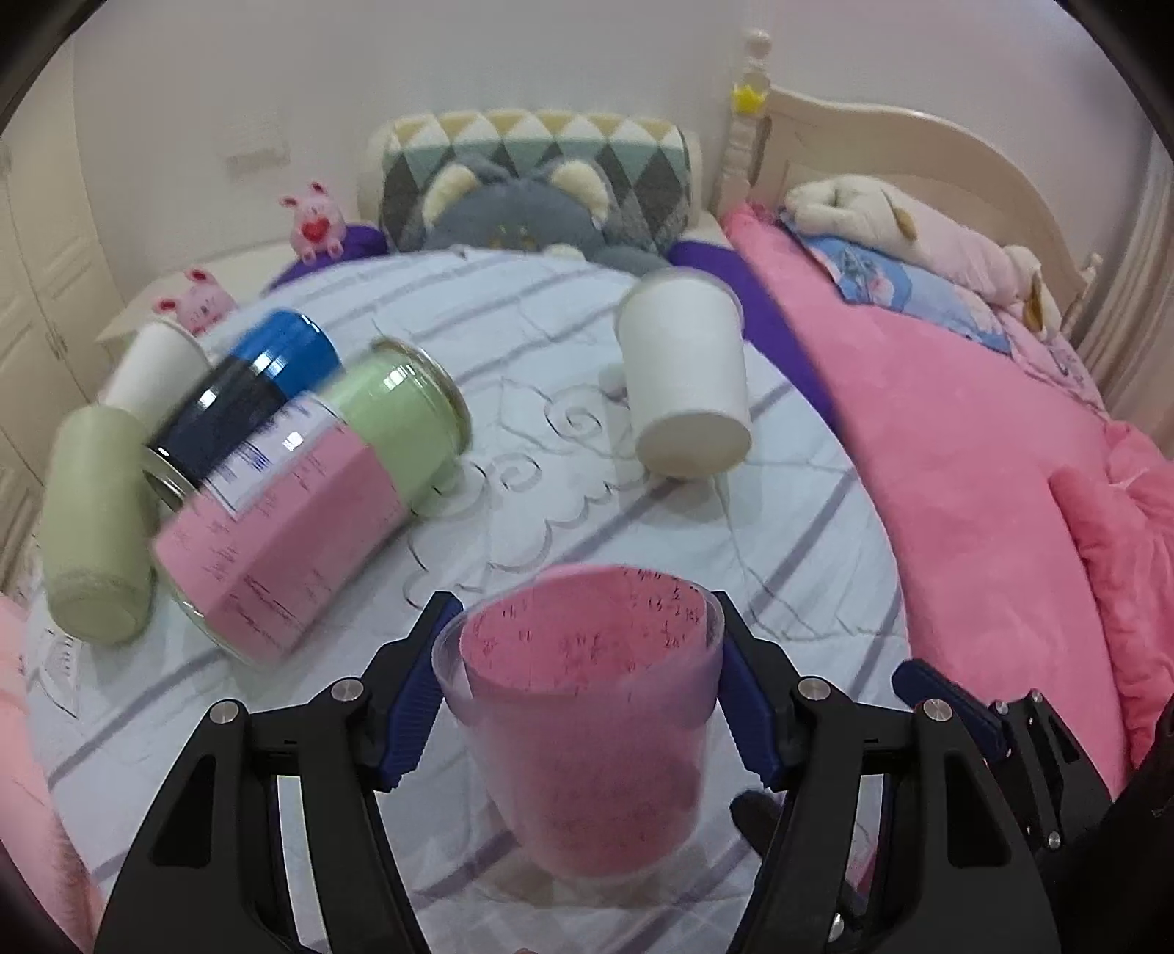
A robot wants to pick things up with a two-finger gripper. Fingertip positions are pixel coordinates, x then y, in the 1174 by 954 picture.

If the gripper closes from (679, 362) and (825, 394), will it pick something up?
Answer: No

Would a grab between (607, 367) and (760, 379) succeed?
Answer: Yes

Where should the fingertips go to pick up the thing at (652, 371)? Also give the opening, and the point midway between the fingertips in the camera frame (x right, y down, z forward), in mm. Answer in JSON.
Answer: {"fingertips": [[606, 363], [758, 382]], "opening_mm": 76, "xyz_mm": [52, -53, 206]}

